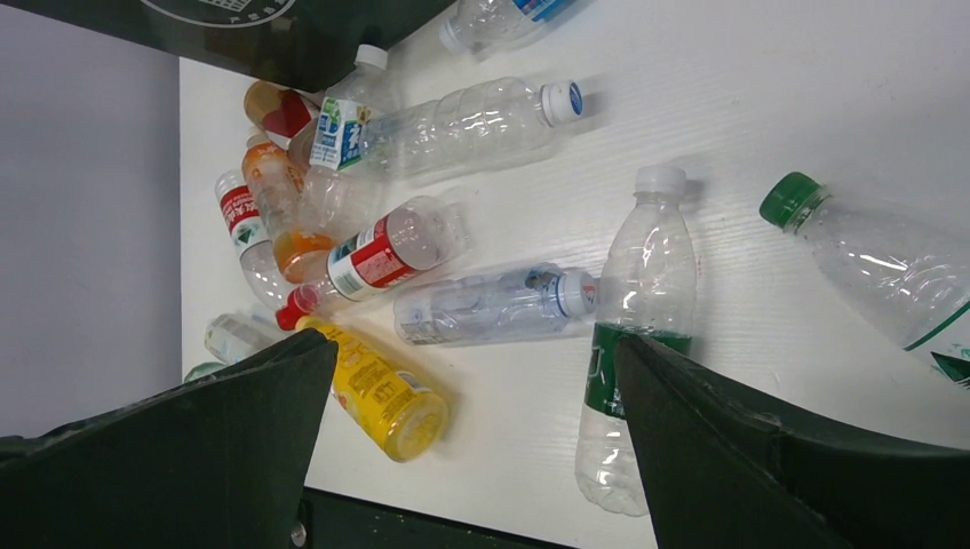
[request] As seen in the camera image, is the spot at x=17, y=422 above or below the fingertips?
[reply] below
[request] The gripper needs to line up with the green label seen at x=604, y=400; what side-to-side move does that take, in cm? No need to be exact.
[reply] right by 8
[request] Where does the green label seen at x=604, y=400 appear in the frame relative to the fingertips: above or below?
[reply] below
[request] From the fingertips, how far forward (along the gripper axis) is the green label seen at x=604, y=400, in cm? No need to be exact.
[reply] 6
